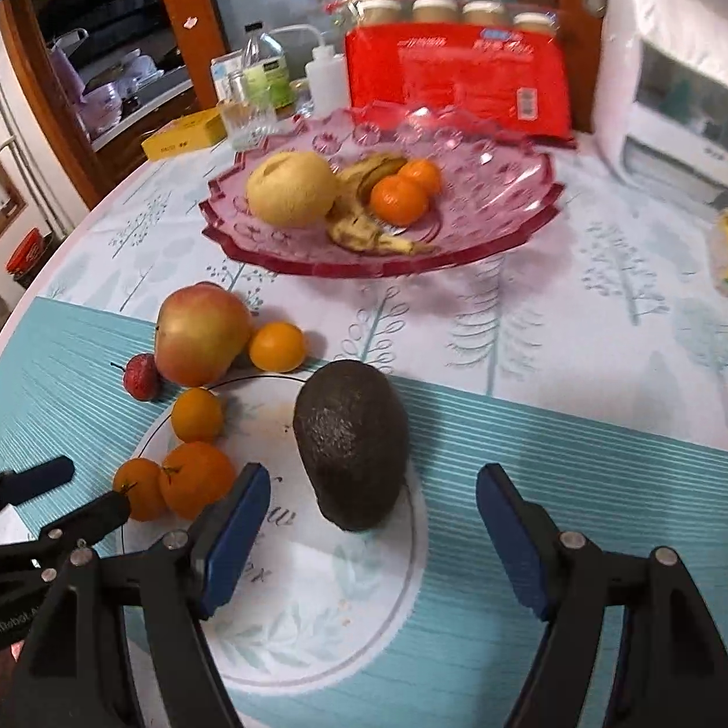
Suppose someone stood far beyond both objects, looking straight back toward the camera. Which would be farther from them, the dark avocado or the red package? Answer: the dark avocado
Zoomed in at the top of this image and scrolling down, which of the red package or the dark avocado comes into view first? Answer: the red package
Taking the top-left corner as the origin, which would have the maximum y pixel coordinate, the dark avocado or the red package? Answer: the dark avocado
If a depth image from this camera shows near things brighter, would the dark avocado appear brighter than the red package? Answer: yes
